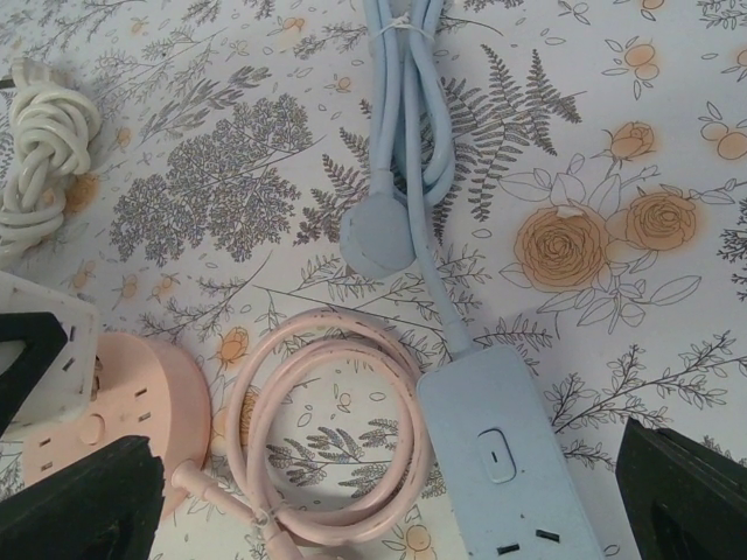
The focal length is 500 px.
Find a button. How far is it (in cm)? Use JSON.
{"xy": [491, 443], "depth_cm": 18.2}
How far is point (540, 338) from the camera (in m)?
0.213
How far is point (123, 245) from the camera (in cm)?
32.1
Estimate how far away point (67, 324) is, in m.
0.219
